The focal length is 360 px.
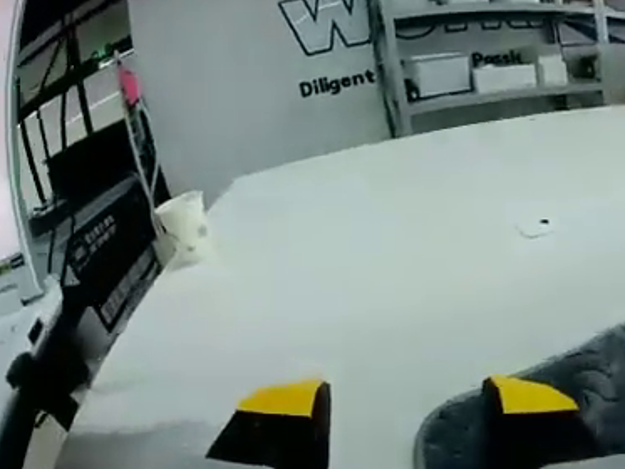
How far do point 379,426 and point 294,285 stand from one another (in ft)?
0.617

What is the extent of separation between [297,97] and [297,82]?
110 millimetres

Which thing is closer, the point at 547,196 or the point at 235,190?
the point at 547,196

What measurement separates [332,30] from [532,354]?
99.79 inches

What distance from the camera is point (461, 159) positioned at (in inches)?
22.44

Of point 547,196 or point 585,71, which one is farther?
point 585,71

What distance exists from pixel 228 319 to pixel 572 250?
1.061 ft

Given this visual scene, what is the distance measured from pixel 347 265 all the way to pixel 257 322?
10.8 cm

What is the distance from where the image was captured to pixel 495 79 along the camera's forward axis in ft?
6.178

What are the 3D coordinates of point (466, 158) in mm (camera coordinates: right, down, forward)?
(267, -136, 569)

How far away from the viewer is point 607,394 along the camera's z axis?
0.406 feet

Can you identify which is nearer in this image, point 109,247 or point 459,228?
point 459,228

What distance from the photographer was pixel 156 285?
0.446 meters

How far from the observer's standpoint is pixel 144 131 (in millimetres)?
2183

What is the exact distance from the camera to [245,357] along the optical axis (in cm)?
26.7

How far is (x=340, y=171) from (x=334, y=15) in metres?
2.041

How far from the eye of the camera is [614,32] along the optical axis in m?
1.872

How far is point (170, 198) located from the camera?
2534mm

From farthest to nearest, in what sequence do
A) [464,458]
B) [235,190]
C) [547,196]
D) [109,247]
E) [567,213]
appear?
[109,247] > [235,190] > [547,196] > [567,213] > [464,458]

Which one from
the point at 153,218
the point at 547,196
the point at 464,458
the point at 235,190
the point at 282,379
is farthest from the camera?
the point at 153,218

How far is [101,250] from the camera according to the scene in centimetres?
182.4

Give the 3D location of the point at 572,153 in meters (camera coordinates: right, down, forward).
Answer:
(0.430, -0.140, 0.468)

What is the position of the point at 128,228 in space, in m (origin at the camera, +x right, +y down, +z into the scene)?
(-1.258, -0.030, 2.158)
